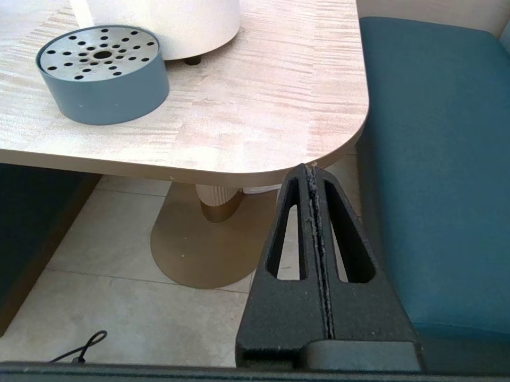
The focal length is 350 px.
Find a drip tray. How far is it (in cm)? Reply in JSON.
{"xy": [105, 74], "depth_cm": 33.0}
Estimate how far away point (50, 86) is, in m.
0.334
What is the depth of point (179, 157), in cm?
32.7
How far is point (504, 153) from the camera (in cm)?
82.2
